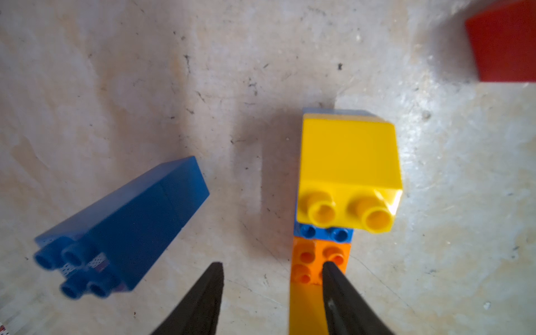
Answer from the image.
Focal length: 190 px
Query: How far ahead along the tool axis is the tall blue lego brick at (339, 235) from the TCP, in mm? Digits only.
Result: 6
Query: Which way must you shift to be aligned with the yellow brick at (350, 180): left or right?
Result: right
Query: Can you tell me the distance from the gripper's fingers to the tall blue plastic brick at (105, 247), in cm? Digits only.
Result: 7.1
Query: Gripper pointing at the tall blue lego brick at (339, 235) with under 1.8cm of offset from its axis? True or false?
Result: false
